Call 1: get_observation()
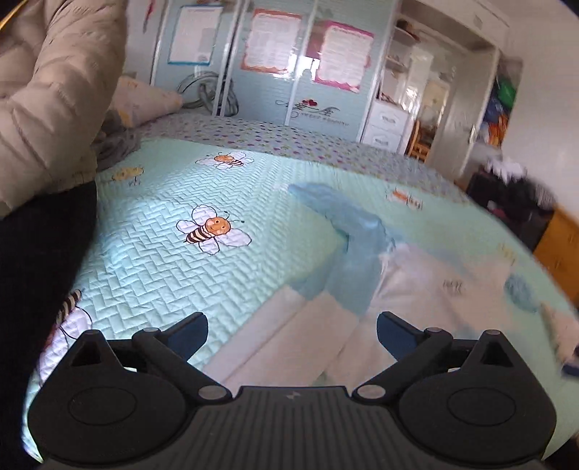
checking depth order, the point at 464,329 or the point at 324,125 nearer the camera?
Comparing how far the point at 464,329 and the point at 324,125 are from the camera, the nearer is the point at 464,329.
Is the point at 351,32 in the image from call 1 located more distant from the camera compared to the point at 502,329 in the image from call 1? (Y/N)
Y
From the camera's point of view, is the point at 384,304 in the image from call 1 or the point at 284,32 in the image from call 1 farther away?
In terms of distance to the camera, between the point at 284,32 in the image from call 1 and the point at 384,304 in the image from call 1 the larger belongs to the point at 284,32 in the image from call 1.
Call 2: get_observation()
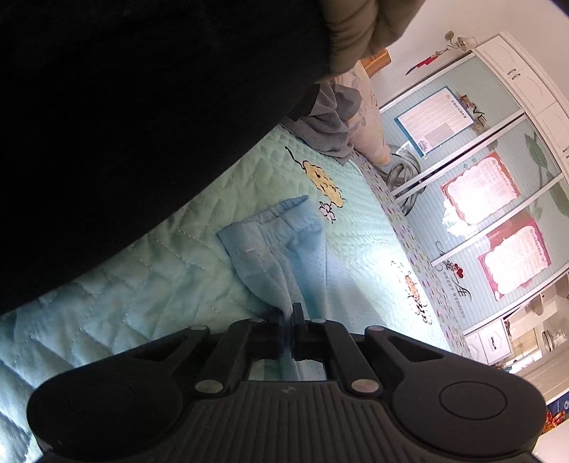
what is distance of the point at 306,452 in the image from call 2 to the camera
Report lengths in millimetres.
By my estimate, the point at 306,452 in the image from call 2 is 42 mm from the camera.
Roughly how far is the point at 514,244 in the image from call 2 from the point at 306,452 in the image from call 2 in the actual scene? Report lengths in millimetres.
The direct distance between the point at 514,244 in the image from call 2 and the point at 306,452 in the image from call 2 works out to 2226 mm.
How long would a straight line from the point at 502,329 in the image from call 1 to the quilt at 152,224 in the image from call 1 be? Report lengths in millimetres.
The straight-line distance between the point at 502,329 in the image from call 1 and the quilt at 152,224 in the image from call 1 is 674 mm.
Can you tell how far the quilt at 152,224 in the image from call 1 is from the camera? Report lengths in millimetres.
By my estimate, the quilt at 152,224 in the image from call 1 is 439 mm from the camera.
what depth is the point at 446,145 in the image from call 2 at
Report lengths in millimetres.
The camera sees the point at 446,145 in the image from call 2 at a depth of 1691 mm.
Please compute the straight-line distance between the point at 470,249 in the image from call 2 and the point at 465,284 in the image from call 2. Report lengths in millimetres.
Measured point to point, the point at 470,249 in the image from call 2 and the point at 465,284 in the image from call 2 are 263 mm apart.
